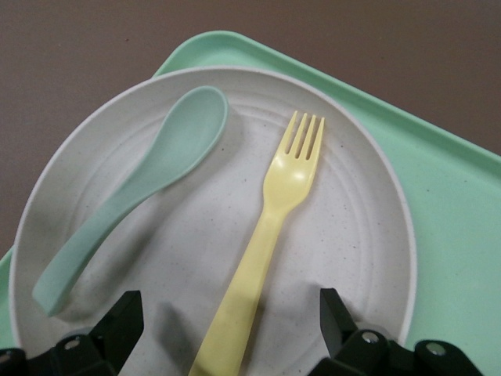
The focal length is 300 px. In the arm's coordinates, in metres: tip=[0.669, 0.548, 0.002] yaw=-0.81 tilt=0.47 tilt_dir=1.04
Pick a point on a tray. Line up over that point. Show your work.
Tray: at (462, 235)
Spot straight below the gripper: (232, 299)
Error right in the image ≈ 0.123 m
Error up in the image ≈ 0.031 m
Image right, in the arm's axes = (cos(yaw), sin(yaw)) = (cos(-0.81), sin(-0.81)) = (0.689, -0.724)
Image up, in the arm's axes = (-sin(yaw), cos(yaw)) = (0.724, 0.689)
Move = error right × image right + error up × image up = 0.123 × (0.689, -0.724) + 0.031 × (0.724, 0.689) = (0.107, -0.068) m
New position = tip + move = (0.669, 0.548) + (0.107, -0.068) = (0.776, 0.480) m
Distance to move = √(0.107² + (-0.068)²) = 0.127 m
Already lined up (within 0.02 m)? 0.127 ≥ 0.02, so no
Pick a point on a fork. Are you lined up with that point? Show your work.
Fork: at (266, 243)
Spot straight below the gripper: (232, 299)
Error right in the image ≈ 0.021 m
Error up in the image ≈ 0.028 m
Image right, in the arm's axes = (cos(yaw), sin(yaw)) = (cos(-0.81), sin(-0.81)) = (0.689, -0.724)
Image up, in the arm's axes = (-sin(yaw), cos(yaw)) = (0.724, 0.689)
Move = error right × image right + error up × image up = 0.021 × (0.689, -0.724) + 0.028 × (0.724, 0.689) = (0.035, 0.004) m
New position = tip + move = (0.669, 0.548) + (0.035, 0.004) = (0.704, 0.552) m
Distance to move = √(0.035² + 0.004²) = 0.035 m
Lined up (within 0.02 m)? 0.035 ≥ 0.02, so no
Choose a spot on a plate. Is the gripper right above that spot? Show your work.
Plate: at (211, 226)
Spot straight below the gripper: (232, 299)
Error right in the image ≈ -0.010 m
Error up in the image ≈ 0.039 m
Image right, in the arm's axes = (cos(yaw), sin(yaw)) = (cos(-0.81), sin(-0.81)) = (0.689, -0.724)
Image up, in the arm's axes = (-sin(yaw), cos(yaw)) = (0.724, 0.689)
Move = error right × image right + error up × image up = -0.010 × (0.689, -0.724) + 0.039 × (0.724, 0.689) = (0.021, 0.034) m
New position = tip + move = (0.669, 0.548) + (0.021, 0.034) = (0.690, 0.582) m
Distance to move = √(0.021² + 0.034²) = 0.040 m
Lined up (within 0.02 m)? 0.040 ≥ 0.02, so no
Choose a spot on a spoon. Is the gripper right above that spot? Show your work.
Spoon: at (141, 189)
Spot straight below the gripper: (232, 299)
Error right in the image ≈ -0.041 m
Error up in the image ≈ 0.054 m
Image right, in the arm's axes = (cos(yaw), sin(yaw)) = (cos(-0.81), sin(-0.81)) = (0.689, -0.724)
Image up, in the arm's axes = (-sin(yaw), cos(yaw)) = (0.724, 0.689)
Move = error right × image right + error up × image up = -0.041 × (0.689, -0.724) + 0.054 × (0.724, 0.689) = (0.011, 0.067) m
New position = tip + move = (0.669, 0.548) + (0.011, 0.067) = (0.680, 0.615) m
Distance to move = √(0.011² + 0.067²) = 0.068 m
Lined up (within 0.02 m)? 0.068 ≥ 0.02, so no
